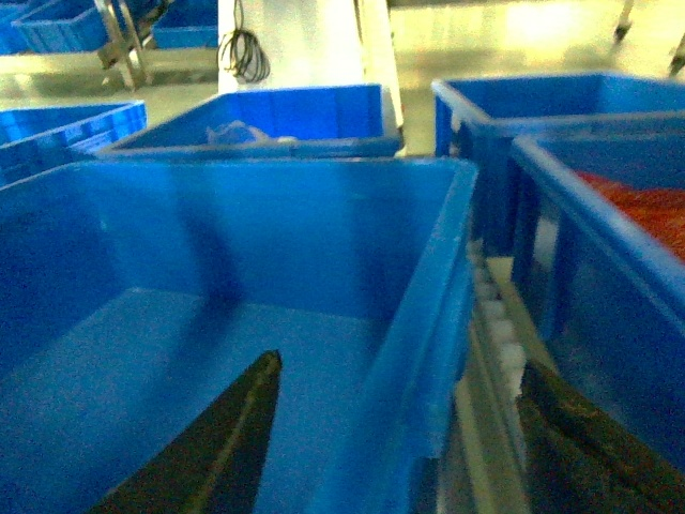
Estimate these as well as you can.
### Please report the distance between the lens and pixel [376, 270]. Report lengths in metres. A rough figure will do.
0.39 m

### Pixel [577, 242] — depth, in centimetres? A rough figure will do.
32 cm

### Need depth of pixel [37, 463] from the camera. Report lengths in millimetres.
329 mm

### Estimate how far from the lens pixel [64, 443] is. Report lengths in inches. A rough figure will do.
13 in

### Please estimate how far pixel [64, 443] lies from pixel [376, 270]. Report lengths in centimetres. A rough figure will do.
29 cm

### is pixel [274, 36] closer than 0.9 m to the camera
nope

